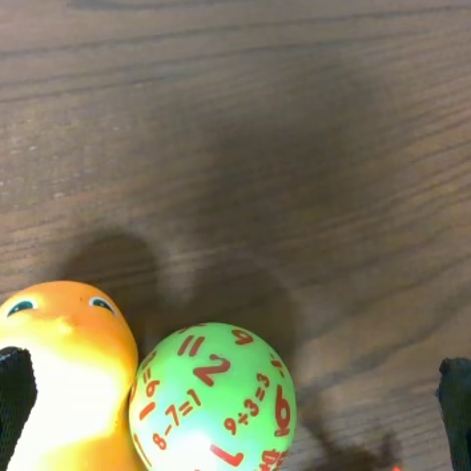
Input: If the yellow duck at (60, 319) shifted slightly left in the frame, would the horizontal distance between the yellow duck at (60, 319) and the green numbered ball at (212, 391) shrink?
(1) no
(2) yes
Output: 1
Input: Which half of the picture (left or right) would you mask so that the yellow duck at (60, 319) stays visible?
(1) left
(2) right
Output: 2
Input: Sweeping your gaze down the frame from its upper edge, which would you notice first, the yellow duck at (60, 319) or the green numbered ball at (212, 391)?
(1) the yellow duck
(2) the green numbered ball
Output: 1
